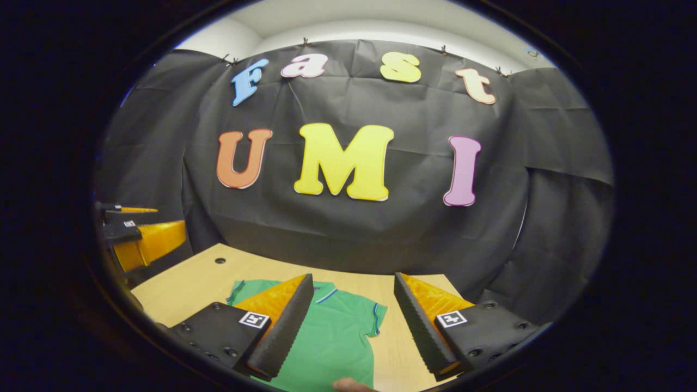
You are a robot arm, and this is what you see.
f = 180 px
Which is nearer in depth, pixel (496, 185) or pixel (227, 245)?
Answer:
pixel (496, 185)
what is distance between pixel (227, 245) and pixel (319, 176)
Report lengths in m. Leave out the unit.
Answer:
0.658
What's the distance from my viewpoint to pixel (286, 265), in m? Leave out the unit.
Answer:
0.674
How far does pixel (319, 176) lie from the point of view of this shot, in m? Leave out the unit.
Answer:
0.642
What distance separates pixel (336, 221) from the camera, in m? Leave out the unit.
Answer:
0.650
